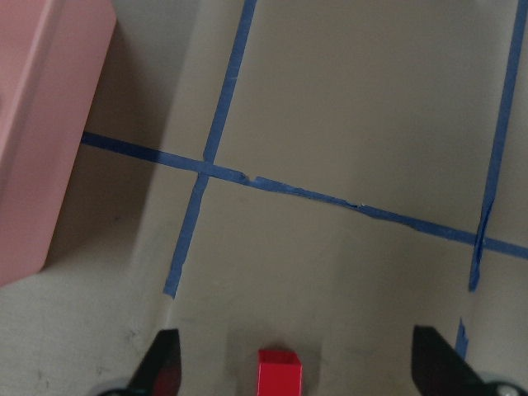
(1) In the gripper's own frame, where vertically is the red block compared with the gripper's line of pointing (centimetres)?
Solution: down by 7 cm
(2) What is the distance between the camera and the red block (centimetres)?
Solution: approximately 27 cm
